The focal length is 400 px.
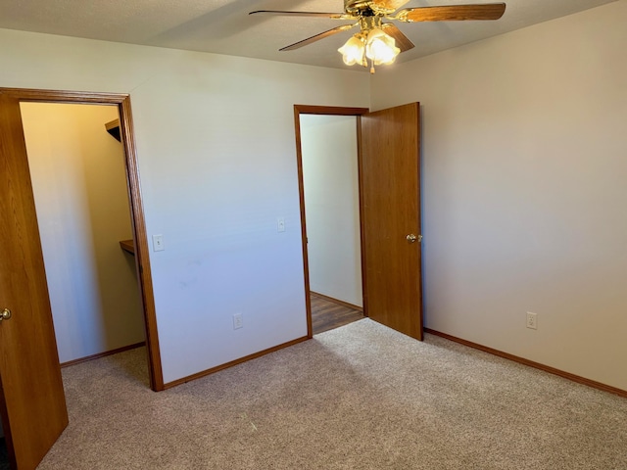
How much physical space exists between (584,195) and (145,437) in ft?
9.96

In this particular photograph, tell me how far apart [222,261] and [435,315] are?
6.27ft

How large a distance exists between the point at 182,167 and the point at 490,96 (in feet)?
7.41

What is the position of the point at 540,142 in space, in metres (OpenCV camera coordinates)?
(1.51, -0.62, 2.65)

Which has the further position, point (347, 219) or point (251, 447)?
point (347, 219)

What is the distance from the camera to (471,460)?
1987 millimetres

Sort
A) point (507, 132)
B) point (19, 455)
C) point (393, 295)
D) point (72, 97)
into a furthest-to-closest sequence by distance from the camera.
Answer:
1. point (393, 295)
2. point (507, 132)
3. point (72, 97)
4. point (19, 455)

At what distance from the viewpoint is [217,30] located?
2375mm

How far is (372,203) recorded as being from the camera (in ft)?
12.2

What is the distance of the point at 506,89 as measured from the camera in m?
2.77

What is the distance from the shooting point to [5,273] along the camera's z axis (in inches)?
77.3

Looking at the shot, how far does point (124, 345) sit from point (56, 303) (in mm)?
685

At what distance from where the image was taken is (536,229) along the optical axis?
274 cm

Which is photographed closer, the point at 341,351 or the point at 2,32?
the point at 2,32

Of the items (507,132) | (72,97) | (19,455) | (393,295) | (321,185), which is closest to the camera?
(19,455)

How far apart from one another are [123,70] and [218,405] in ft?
7.36

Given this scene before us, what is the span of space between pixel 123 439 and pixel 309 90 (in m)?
2.82

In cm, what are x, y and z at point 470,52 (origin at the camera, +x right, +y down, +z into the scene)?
(116, -135, 293)

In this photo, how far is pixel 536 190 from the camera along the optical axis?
8.87ft

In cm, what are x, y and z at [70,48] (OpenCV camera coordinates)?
(-143, -110, 234)

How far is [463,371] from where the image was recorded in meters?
2.85

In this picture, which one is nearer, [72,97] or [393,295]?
[72,97]

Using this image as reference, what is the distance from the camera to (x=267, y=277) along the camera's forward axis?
3.28 metres
